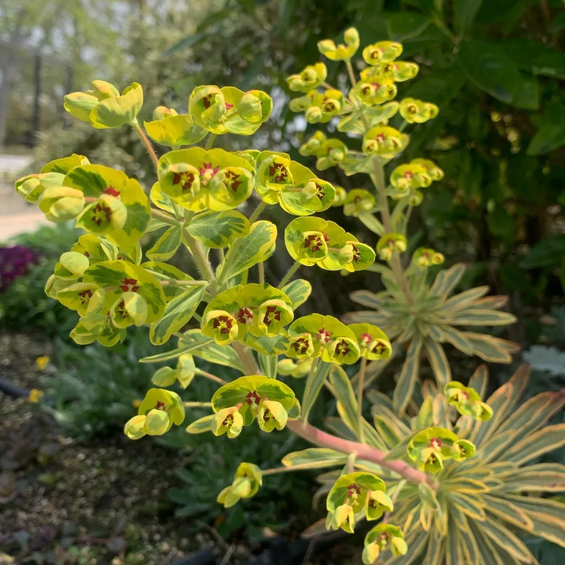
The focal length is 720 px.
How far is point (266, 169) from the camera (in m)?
0.314
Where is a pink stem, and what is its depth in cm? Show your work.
Pixel: (355, 449)
Opposite edges: (287, 423), (428, 479)
Apparent span = √((428 − 287)² + (479 − 423)²) = 152 px
True span ≈ 8.5 cm
Depth = focal length × true span ÷ apparent span = 720 × 8.5 ÷ 152 = 40.3 cm
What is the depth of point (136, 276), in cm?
30.4
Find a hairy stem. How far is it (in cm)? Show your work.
Pixel: (389, 227)
Opposite edges: (374, 157), (409, 304)
Apparent span = √((409 − 374)² + (304 − 157)²) = 151 px
True span ≈ 10.3 cm
Depth = focal length × true span ÷ apparent span = 720 × 10.3 ÷ 151 = 49.1 cm
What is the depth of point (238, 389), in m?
0.329
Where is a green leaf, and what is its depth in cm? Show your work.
Pixel: (408, 376)
Opposite edges: (398, 415), (419, 332)
Apparent span = √((419 − 398)² + (415 − 332)²) = 86 px
True span ≈ 6.1 cm
Depth = focal length × true span ÷ apparent span = 720 × 6.1 ÷ 86 = 51.1 cm
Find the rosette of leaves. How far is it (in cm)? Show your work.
Pixel: (432, 324)
Opposite edges: (345, 321), (514, 321)
Apparent span = 514 − 345 = 169 px
True span ≈ 12.6 cm
Depth = focal length × true span ÷ apparent span = 720 × 12.6 ÷ 169 = 53.7 cm
